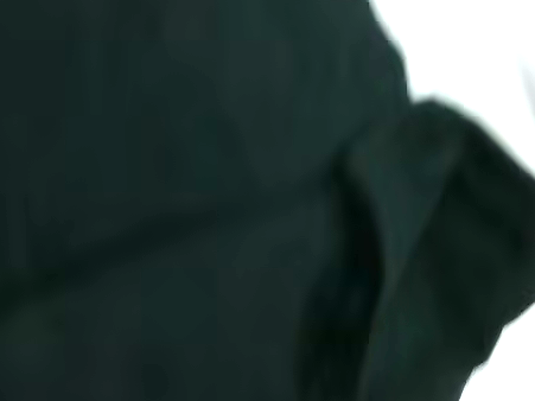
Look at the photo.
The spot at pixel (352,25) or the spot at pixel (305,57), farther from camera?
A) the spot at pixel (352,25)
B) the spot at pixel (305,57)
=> A
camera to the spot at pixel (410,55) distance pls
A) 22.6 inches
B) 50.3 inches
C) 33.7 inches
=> A
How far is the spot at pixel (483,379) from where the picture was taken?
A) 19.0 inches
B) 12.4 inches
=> A
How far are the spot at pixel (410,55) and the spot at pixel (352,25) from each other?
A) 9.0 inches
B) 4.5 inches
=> B
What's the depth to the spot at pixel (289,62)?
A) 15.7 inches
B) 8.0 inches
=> A
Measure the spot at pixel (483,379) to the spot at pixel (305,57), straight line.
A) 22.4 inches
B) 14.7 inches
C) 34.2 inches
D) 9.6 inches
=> D
